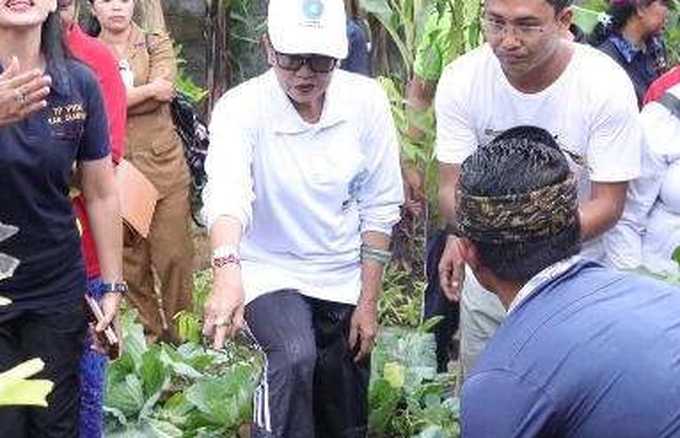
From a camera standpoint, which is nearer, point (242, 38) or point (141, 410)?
point (141, 410)

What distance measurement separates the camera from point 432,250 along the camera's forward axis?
19.4 ft

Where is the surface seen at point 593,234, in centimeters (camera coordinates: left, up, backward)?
(-75, -5, -402)

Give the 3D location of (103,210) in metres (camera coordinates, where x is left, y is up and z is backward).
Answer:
(0.72, 0.03, -4.22)

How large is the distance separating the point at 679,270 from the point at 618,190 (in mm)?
340

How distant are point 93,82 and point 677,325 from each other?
7.15 feet

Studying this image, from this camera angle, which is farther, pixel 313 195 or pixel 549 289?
pixel 313 195

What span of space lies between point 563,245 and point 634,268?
3.25 ft

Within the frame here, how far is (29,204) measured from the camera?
12.7 ft

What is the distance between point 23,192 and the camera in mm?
3864

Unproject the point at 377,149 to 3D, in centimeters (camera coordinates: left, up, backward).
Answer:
(-12, 22, -429)

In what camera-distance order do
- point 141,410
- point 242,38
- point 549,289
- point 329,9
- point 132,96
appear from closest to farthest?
1. point 549,289
2. point 329,9
3. point 141,410
4. point 132,96
5. point 242,38

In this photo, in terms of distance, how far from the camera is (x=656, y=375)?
7.89 feet

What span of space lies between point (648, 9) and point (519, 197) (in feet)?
11.2

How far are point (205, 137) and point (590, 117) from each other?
117 inches

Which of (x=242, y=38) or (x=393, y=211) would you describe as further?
(x=242, y=38)

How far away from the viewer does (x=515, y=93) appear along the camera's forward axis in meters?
4.07

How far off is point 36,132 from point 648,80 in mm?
2899

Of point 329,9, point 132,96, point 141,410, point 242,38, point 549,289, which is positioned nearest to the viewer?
point 549,289

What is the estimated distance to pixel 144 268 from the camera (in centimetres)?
648

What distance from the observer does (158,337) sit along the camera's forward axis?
6.54 metres

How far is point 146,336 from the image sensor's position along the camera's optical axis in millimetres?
6513

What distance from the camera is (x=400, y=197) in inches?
173
